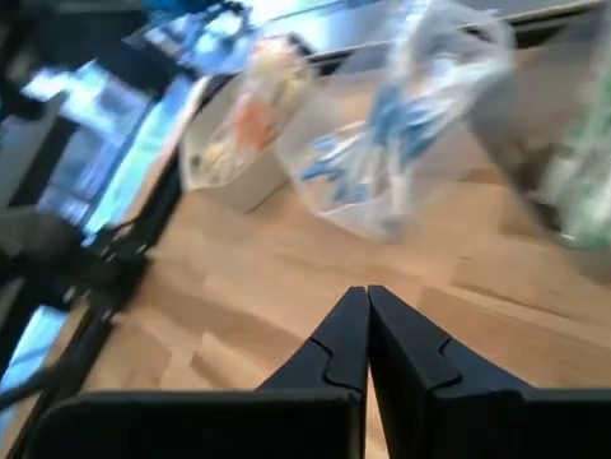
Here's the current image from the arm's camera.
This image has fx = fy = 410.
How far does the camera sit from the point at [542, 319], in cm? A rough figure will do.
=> 26 cm
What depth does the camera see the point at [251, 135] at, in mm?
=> 512 mm
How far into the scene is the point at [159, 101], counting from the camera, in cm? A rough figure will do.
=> 336 cm
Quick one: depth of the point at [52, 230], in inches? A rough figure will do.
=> 23 in
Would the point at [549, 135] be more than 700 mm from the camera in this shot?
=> no
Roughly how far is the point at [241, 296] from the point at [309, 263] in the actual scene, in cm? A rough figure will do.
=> 10 cm
